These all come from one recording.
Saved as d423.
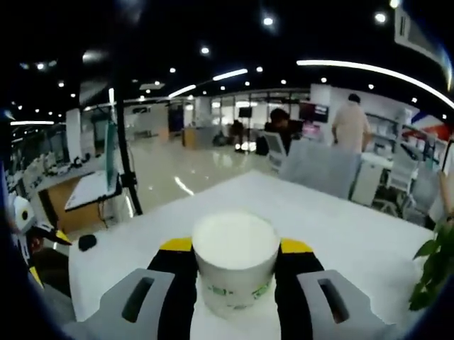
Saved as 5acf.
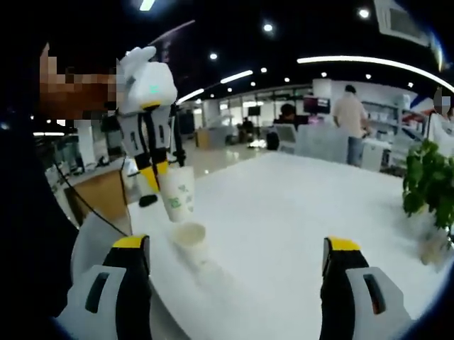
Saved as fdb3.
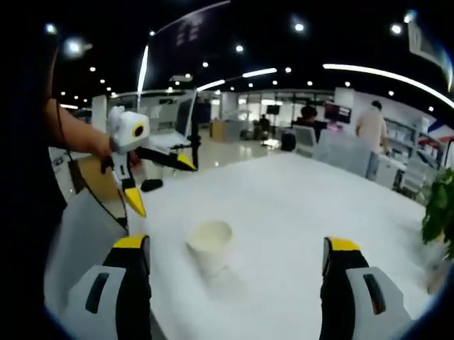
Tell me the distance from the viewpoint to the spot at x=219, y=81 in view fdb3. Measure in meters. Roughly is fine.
5.3 meters
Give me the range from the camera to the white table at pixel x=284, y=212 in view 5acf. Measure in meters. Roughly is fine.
0.5 meters
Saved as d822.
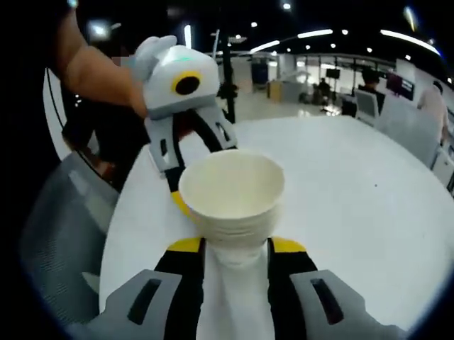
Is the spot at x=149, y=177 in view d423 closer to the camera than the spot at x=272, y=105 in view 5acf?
yep
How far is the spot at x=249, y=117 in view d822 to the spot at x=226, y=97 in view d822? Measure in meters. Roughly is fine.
3.0 meters
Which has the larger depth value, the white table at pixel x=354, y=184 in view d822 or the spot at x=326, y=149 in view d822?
the spot at x=326, y=149 in view d822
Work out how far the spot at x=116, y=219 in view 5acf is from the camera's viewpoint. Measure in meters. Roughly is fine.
1.5 meters
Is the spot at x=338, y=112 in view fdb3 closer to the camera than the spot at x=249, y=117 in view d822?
yep
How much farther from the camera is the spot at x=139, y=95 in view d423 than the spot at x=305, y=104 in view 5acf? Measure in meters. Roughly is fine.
2.4 meters
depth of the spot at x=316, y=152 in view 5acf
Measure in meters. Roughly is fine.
1.0 meters
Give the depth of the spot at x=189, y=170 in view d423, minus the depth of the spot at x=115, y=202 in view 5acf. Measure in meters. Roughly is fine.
2.1 meters
